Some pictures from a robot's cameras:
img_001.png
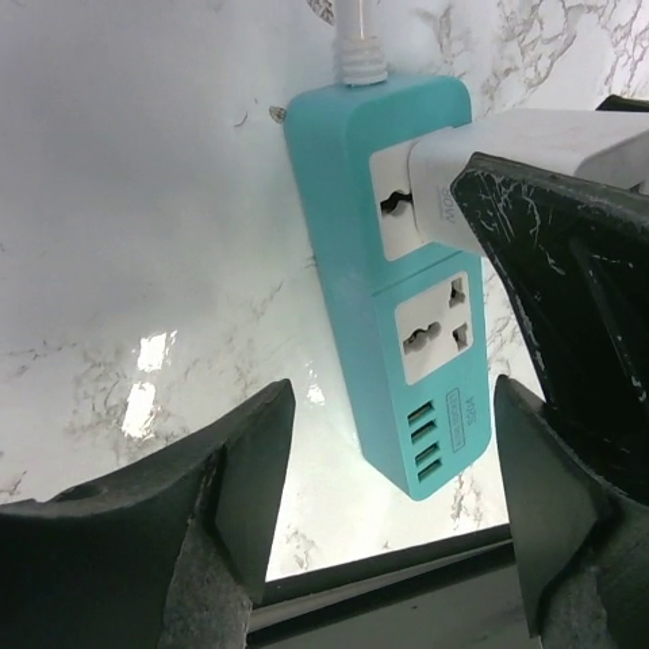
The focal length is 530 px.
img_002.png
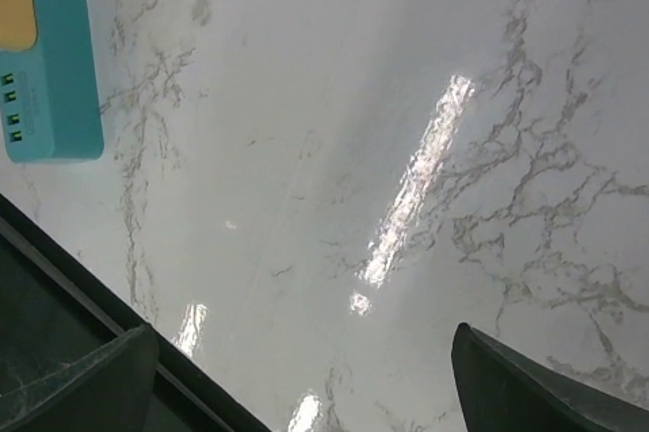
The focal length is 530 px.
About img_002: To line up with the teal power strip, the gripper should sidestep left.
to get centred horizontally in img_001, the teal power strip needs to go left.
